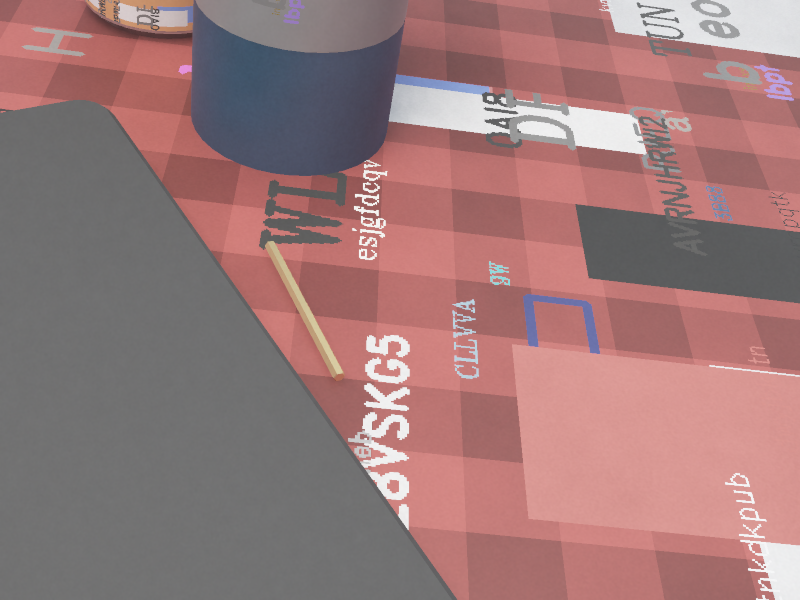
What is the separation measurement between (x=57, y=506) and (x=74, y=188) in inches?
3.93

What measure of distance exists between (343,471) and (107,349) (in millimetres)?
59

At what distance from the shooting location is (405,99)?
359mm

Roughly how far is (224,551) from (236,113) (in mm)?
143

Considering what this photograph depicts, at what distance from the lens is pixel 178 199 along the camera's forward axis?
0.994 feet

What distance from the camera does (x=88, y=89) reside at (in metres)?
0.34

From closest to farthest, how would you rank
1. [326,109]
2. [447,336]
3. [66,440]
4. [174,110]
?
1. [66,440]
2. [447,336]
3. [326,109]
4. [174,110]

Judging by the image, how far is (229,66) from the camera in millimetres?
301

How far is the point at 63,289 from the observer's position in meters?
0.25

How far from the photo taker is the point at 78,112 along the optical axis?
1.003 ft

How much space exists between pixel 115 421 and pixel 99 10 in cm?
18.3

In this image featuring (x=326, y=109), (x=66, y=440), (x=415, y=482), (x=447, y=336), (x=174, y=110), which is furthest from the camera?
(x=174, y=110)

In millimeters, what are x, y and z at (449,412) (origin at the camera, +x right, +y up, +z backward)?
(12, -26, -258)

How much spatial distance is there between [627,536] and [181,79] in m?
0.20

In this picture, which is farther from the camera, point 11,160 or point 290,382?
point 11,160

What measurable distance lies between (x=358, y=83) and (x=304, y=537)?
5.55 inches

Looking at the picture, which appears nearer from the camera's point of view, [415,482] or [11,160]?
[415,482]

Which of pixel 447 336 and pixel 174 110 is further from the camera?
pixel 174 110

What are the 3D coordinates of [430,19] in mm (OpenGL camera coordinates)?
(11, 102, -402)

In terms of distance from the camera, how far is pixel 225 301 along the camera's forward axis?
258mm

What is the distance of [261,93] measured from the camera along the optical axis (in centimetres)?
30.2

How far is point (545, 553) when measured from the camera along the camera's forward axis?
0.23 meters

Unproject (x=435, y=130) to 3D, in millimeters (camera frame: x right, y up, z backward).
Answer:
(11, 53, -348)
